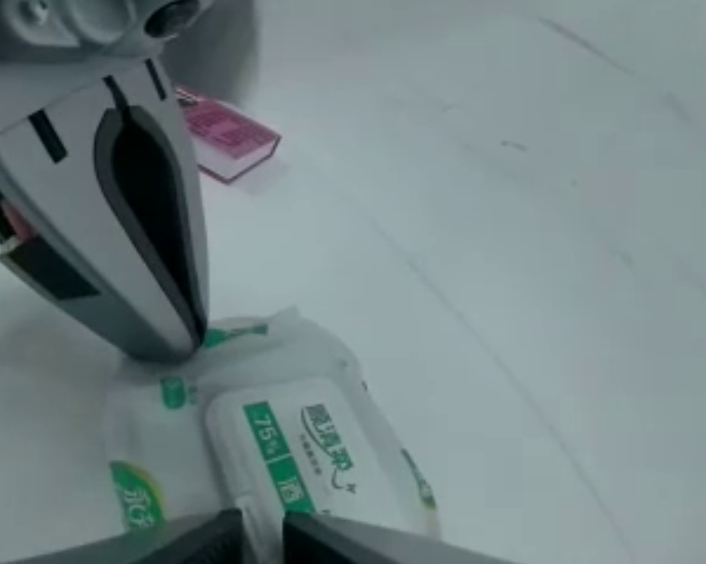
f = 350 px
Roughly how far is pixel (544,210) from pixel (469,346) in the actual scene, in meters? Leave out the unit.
0.165
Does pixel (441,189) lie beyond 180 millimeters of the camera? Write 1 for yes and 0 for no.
1
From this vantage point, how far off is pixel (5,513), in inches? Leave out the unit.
3.1
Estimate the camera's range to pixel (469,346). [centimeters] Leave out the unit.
39.9
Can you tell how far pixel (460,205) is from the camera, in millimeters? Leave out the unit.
427
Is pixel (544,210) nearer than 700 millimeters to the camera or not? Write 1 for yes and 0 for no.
1
